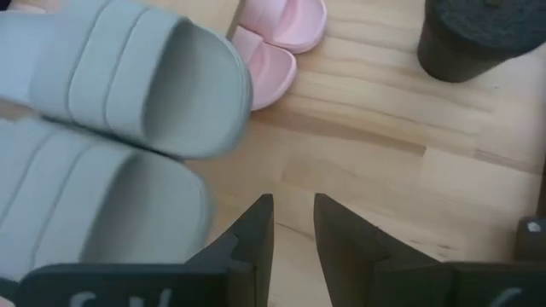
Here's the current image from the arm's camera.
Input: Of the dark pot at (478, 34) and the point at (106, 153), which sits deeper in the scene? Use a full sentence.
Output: Between the dark pot at (478, 34) and the point at (106, 153), the more distant from the lens is the dark pot at (478, 34).
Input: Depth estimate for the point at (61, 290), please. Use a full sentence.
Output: In this image, the depth of the point at (61, 290) is roughly 34mm.
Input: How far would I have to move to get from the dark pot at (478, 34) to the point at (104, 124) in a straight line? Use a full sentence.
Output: The estimated distance from the point at (104, 124) to the dark pot at (478, 34) is 321mm.
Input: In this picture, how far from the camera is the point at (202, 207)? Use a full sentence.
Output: The point at (202, 207) lies at roughly 174mm from the camera.
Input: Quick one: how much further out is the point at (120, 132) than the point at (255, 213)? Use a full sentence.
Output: The difference in camera distance, the point at (120, 132) minus the point at (255, 213), is 83mm.
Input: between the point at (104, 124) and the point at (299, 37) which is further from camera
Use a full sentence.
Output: Comparing how far the point at (104, 124) and the point at (299, 37) are from the camera, the farther is the point at (299, 37).
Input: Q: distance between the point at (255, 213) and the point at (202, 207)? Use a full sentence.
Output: The 3D distance between the point at (255, 213) and the point at (202, 207) comes to 98mm.
